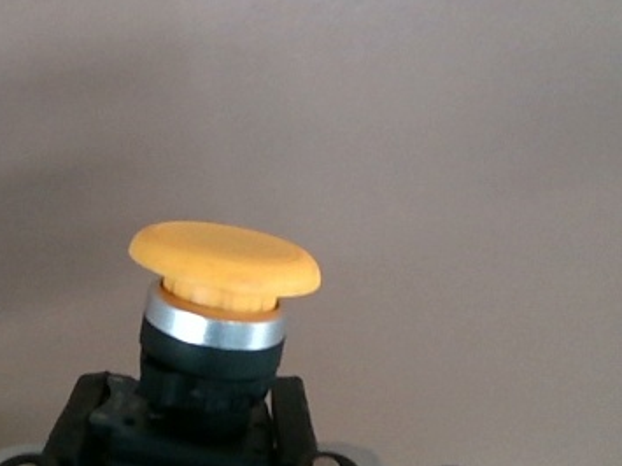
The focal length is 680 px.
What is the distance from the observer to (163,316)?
13.0 centimetres

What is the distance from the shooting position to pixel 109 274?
415 mm

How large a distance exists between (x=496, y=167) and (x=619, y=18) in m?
0.113

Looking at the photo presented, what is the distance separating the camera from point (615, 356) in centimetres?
49.5

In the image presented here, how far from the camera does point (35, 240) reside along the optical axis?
1.312 feet

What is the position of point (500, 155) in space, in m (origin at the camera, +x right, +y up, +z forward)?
(0.116, 0.049, 0.431)

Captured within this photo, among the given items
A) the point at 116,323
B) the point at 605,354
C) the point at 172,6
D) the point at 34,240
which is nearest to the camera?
the point at 172,6

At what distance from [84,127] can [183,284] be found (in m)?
0.282

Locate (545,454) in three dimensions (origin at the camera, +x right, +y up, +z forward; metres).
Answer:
(0.163, -0.154, 0.513)

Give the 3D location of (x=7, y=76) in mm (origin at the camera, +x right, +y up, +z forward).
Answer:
(-173, 89, 365)

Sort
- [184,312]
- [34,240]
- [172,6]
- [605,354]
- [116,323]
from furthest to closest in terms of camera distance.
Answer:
[605,354] → [116,323] → [34,240] → [172,6] → [184,312]

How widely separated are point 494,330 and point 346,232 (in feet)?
0.411

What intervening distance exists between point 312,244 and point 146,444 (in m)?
0.304

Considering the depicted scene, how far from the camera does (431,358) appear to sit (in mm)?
472

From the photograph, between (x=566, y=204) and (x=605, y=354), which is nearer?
(x=566, y=204)

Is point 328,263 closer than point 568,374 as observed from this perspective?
Yes

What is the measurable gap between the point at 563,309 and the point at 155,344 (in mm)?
397

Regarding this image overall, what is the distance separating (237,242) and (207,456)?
0.042 meters

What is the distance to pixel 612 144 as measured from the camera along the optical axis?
17.38 inches

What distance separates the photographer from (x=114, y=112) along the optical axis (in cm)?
38.3

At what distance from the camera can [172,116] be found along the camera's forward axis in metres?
0.389

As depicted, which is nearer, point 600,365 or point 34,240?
point 34,240

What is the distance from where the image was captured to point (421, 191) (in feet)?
1.414
